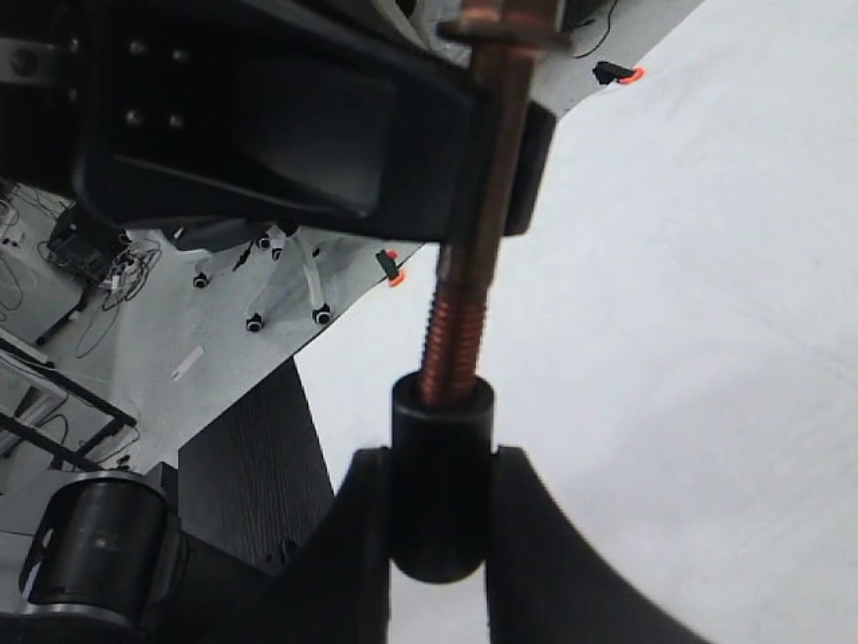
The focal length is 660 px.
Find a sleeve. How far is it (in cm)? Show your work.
Pixel: (440, 472)
Edge pixels: (392, 476), (491, 481)
Size in the image = √((491 - 392)² + (481 - 476)²) = 99 px
Real size ≈ 1.6 cm
Distance = focal length · real size / size in the image = 660 · 1.6 / 99 = 10.7 cm
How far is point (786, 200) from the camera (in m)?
0.430
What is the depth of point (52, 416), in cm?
293.9
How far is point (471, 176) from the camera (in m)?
0.089
